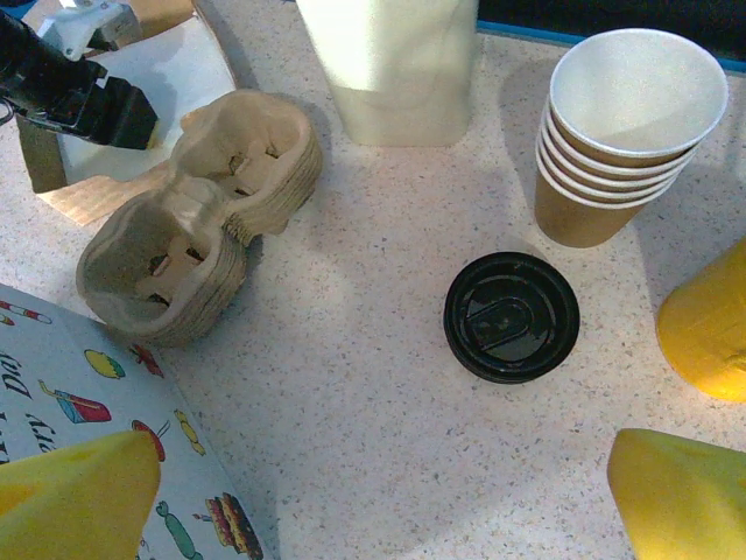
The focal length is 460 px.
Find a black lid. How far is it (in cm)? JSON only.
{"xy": [511, 317], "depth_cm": 32.5}
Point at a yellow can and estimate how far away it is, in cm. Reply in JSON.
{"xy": [703, 314], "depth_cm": 27.0}
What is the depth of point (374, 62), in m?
0.333
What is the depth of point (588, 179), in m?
0.259
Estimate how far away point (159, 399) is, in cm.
32.3
